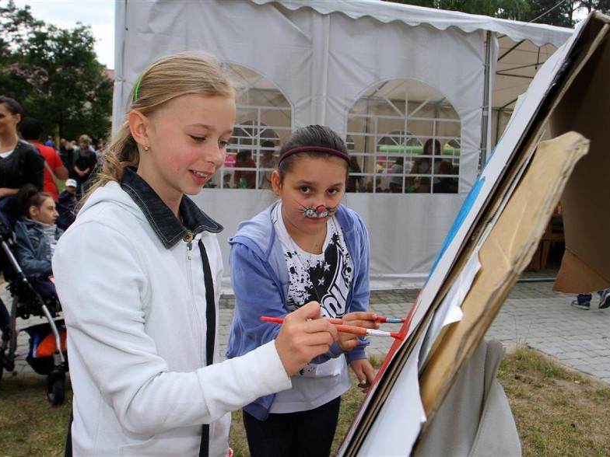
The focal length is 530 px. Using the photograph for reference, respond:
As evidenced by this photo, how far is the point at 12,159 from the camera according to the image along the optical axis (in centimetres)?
411

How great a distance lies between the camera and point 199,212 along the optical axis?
1508 mm

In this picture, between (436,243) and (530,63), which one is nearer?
(436,243)

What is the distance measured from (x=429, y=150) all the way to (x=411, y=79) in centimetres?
93

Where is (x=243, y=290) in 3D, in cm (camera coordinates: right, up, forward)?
(-19, -20, 168)

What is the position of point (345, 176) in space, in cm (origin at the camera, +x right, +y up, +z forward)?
(14, 19, 187)

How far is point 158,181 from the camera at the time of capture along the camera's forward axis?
4.43ft

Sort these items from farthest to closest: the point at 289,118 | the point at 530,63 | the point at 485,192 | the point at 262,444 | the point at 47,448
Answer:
the point at 530,63 > the point at 289,118 > the point at 47,448 > the point at 262,444 > the point at 485,192

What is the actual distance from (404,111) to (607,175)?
5904 mm

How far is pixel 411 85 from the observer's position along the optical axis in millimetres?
6588

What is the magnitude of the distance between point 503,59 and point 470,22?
343 centimetres

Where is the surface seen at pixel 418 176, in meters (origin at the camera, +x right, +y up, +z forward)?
(1.47, 0.68, 6.88)

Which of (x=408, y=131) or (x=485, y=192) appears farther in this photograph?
(x=408, y=131)

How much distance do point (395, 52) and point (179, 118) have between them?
5.65 m

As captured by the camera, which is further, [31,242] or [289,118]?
[289,118]

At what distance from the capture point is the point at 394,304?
6.22 m

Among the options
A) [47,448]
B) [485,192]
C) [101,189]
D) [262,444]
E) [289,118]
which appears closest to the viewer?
[485,192]

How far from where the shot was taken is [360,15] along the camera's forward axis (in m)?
6.07

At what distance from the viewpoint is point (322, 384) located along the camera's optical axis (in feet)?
6.05

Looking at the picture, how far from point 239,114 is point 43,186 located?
7.83ft

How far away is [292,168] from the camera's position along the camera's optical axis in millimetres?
1802

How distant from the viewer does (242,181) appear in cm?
626

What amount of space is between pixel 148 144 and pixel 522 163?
898 millimetres
